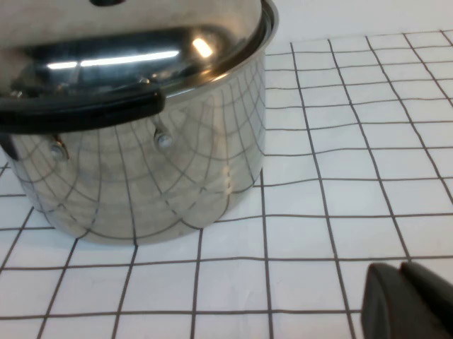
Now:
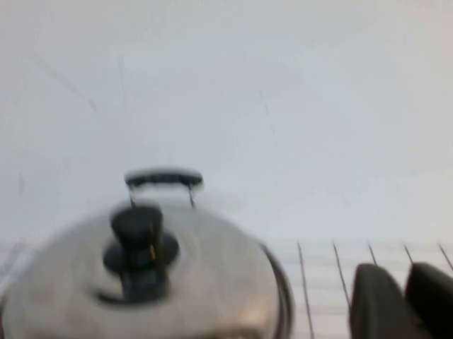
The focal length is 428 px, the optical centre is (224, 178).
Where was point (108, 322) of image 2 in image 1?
[70, 15]
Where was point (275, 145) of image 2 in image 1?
out of view
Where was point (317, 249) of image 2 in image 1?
[312, 46]
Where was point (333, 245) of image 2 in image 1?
[328, 40]
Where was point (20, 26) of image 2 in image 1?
out of view
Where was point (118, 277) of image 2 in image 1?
out of view
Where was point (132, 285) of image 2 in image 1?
out of view
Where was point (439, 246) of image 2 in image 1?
[442, 31]
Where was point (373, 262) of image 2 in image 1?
[371, 50]
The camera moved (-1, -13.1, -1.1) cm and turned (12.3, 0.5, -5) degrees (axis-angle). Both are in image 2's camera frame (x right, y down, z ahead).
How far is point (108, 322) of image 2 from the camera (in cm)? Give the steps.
Same point in image 1: (70, 15)
Lens distortion: small
With the camera's turn undone = (70, 15) rotated by (-12.3, -0.5, 5) degrees = (85, 101)
Shift in y = 101 - 322 = -221 px
Pixels from centre = 101 - 178 = -77 px
Depth = (focal length * move down - pixels from centre * move ahead) / shift = (428 * (-13.1) - (-77) * (-1.1)) / (-221) = (-5606.8 - 84.7) / (-221) = -5691.5 / (-221) = 25.8 cm
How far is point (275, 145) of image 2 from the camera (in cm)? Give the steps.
Same point in image 1: out of view, so can't triangulate
Depth by eye: about 54.2 cm
